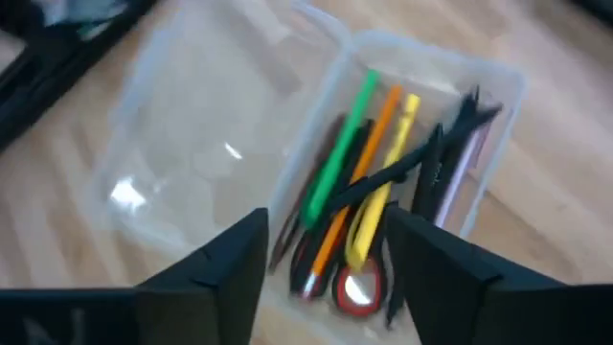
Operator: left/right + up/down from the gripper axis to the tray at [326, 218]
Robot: The gripper should go 0.004 metres right and 0.055 metres down.
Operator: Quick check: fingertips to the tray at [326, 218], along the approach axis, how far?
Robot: Roughly 0.105 metres ahead of the tips.
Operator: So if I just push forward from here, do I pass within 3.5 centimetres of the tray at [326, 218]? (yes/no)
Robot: No.
